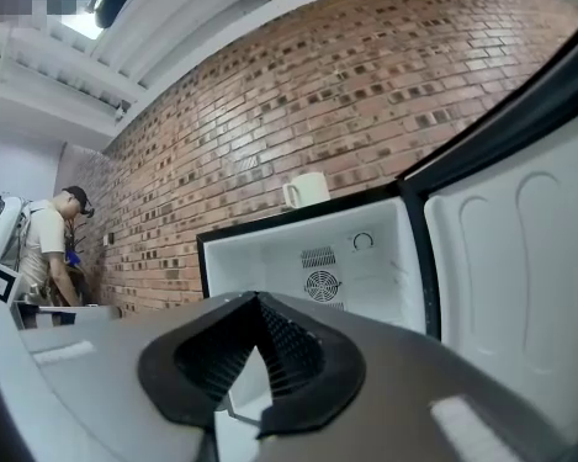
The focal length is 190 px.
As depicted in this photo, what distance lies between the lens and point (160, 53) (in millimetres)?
902

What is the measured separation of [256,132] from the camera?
2.352 ft

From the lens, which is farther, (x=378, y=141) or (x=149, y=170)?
(x=149, y=170)

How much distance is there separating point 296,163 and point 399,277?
1.661 ft

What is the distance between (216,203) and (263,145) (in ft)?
1.078

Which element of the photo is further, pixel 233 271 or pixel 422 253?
pixel 233 271

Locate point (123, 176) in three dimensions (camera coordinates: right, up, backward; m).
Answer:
(-1.297, 0.398, -1.081)

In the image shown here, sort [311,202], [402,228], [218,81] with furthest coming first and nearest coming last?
[218,81] > [311,202] > [402,228]

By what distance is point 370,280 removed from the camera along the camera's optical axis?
453 mm

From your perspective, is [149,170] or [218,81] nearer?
[218,81]

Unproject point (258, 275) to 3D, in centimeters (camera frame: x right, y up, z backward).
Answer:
(-8.6, -12.8, -52.6)

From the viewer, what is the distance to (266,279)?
1.795 ft

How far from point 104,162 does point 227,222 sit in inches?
72.16

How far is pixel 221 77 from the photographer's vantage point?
79.0 centimetres

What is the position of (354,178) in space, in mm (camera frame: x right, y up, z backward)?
(223, 173, -604)

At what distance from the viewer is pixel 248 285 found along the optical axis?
1.577 ft

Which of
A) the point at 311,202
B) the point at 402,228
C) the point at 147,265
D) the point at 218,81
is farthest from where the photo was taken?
the point at 147,265

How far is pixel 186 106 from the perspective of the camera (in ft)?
2.846

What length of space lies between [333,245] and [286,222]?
21.9cm

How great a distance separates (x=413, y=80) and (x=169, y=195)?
1266mm

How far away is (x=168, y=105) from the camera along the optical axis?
3.067ft

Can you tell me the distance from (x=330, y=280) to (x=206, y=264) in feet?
1.010

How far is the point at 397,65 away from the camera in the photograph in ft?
1.730
